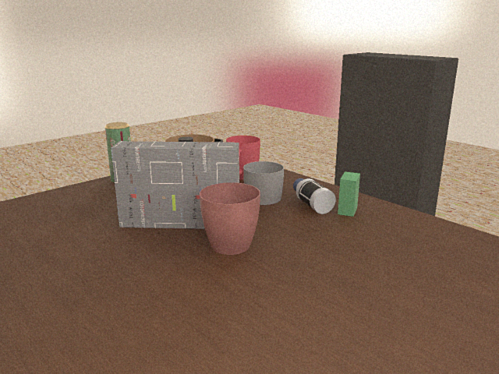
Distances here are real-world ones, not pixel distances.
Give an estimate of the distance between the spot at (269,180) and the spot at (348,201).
15.9 centimeters

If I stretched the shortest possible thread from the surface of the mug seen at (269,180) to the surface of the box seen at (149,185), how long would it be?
7.7 centimeters

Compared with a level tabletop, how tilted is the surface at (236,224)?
82°

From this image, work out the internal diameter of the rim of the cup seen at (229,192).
9.4 centimeters

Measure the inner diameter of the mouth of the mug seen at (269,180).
8.0 centimeters

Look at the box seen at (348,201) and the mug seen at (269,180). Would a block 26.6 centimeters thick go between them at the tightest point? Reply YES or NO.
NO

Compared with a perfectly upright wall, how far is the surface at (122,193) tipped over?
0°

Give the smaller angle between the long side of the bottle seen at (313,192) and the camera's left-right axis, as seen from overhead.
68°

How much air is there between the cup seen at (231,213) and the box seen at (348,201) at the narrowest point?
19.0 centimeters

